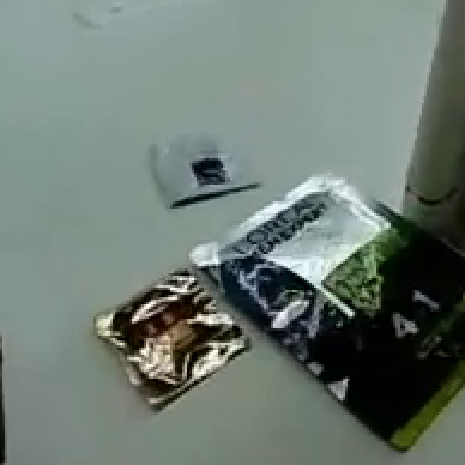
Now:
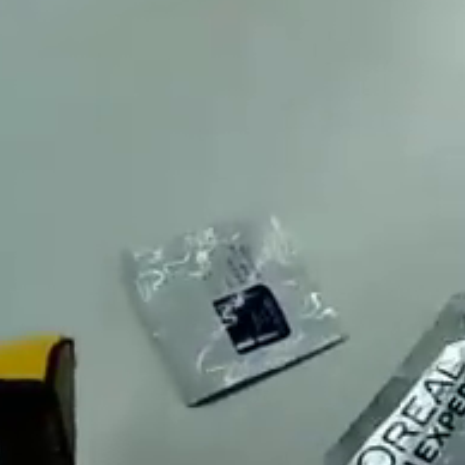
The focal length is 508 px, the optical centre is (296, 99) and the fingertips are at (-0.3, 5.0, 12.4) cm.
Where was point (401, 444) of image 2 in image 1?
[271, 230]
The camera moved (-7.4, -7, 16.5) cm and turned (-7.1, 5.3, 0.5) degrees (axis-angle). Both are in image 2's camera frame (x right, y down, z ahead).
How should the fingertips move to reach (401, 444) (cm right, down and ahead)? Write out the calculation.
In image 1: (271, 230)
Lens distortion: too large to triangulate
Depth ≈ 13.3 cm
Right of the camera ≈ 3.4 cm
Down from the camera ≈ 11.1 cm
From the fingertips = (right, down, depth) - fingertips = (3.4, 11.1, 13.3) - (-0.3, 5.0, 12.4) = (3.7, 6.1, 0.9) cm
Between the fingers? no
